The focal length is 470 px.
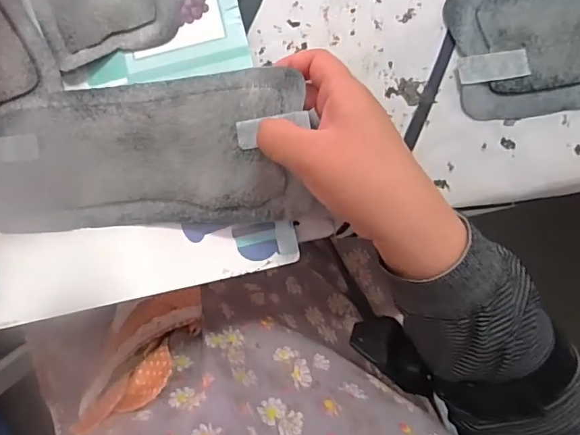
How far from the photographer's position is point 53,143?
301mm

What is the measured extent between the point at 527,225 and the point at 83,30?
1.479m

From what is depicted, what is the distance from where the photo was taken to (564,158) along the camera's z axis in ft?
1.154

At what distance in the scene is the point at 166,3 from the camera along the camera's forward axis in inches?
12.38

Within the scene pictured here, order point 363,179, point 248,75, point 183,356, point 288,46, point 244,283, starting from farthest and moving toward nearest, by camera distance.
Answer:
point 244,283, point 183,356, point 288,46, point 248,75, point 363,179

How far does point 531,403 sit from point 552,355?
0.030 metres

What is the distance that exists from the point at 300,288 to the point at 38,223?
0.844 feet

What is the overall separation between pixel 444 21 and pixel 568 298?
1.323 m

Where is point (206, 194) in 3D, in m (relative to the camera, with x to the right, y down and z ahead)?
(-0.055, -0.015, 0.301)

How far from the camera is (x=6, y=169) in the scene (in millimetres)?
305

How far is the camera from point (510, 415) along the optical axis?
0.300 m

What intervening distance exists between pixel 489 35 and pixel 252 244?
22.4cm

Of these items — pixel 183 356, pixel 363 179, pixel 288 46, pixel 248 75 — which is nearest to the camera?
pixel 363 179

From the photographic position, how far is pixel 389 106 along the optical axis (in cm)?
34.1

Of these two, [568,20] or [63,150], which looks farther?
[568,20]

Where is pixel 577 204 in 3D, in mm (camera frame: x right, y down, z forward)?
(764, -45, 1357)

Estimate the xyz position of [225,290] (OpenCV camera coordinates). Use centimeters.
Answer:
(-6.4, 6.8, 45.5)

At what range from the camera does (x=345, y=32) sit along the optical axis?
0.335 meters

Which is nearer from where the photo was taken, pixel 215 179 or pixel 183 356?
pixel 215 179

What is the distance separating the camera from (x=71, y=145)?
0.301 m

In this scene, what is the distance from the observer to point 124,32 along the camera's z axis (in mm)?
311

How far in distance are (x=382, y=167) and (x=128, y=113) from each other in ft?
0.557

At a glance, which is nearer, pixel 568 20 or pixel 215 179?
pixel 215 179
